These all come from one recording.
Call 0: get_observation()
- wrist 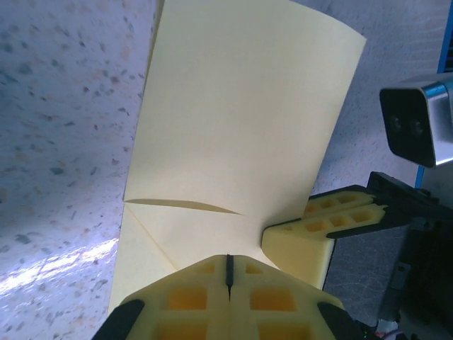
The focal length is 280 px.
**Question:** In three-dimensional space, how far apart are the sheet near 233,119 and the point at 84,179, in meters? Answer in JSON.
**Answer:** {"value_m": 0.074}

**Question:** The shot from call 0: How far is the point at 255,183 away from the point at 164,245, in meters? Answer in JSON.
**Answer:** {"value_m": 0.057}

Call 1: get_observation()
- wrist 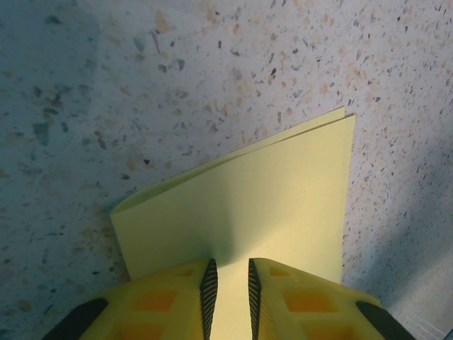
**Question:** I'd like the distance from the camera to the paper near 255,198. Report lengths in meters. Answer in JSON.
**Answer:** {"value_m": 0.096}

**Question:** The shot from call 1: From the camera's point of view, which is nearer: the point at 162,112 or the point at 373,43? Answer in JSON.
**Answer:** {"value": "point at 162,112"}

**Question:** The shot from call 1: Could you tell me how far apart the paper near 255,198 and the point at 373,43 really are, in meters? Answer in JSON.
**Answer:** {"value_m": 0.077}

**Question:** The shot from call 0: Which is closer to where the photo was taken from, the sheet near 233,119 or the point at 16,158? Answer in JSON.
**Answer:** {"value": "point at 16,158"}

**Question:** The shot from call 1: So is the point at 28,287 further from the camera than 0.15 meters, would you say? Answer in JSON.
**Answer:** {"value": false}

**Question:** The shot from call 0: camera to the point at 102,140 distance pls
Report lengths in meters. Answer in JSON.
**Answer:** {"value_m": 0.109}

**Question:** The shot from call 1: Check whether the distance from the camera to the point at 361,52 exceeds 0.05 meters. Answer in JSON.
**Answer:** {"value": true}

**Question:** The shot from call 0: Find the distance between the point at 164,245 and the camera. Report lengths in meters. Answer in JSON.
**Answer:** {"value_m": 0.140}

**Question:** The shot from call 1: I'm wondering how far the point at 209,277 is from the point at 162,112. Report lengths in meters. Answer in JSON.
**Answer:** {"value_m": 0.049}

